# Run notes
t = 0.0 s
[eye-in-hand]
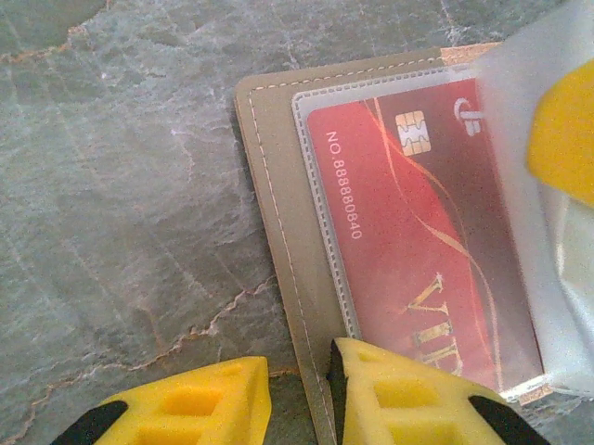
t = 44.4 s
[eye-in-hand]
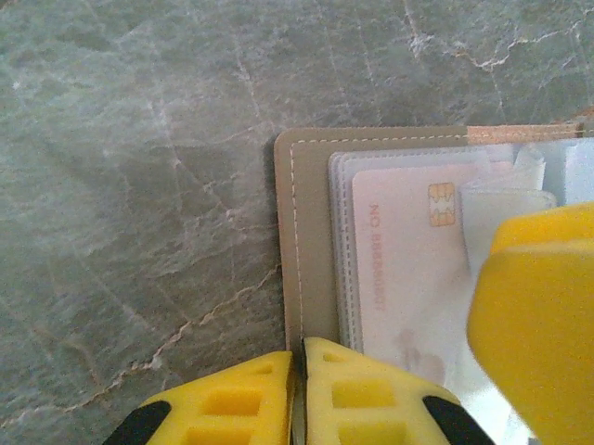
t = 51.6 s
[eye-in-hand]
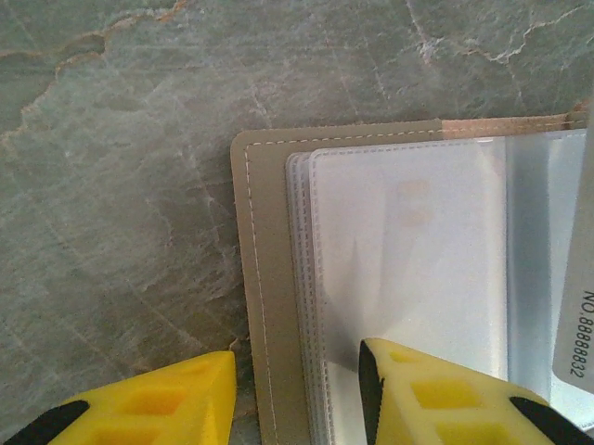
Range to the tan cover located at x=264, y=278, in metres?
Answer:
0.10 meters
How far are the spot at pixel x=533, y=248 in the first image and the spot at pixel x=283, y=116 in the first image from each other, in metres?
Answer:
0.08 meters
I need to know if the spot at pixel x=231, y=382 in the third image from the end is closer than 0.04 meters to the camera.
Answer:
no
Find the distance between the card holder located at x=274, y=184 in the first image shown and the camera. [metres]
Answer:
0.09 meters
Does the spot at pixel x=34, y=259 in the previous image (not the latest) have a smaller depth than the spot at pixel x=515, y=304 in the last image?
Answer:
yes
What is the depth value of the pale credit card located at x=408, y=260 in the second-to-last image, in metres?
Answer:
0.09 meters
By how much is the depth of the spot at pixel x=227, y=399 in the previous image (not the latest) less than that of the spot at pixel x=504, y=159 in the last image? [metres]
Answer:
0.03 meters
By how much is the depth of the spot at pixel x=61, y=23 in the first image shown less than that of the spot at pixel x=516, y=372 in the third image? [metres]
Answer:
0.03 meters
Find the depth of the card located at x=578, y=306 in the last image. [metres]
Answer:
0.09 meters
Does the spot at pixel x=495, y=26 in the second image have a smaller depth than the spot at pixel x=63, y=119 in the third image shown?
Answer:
no
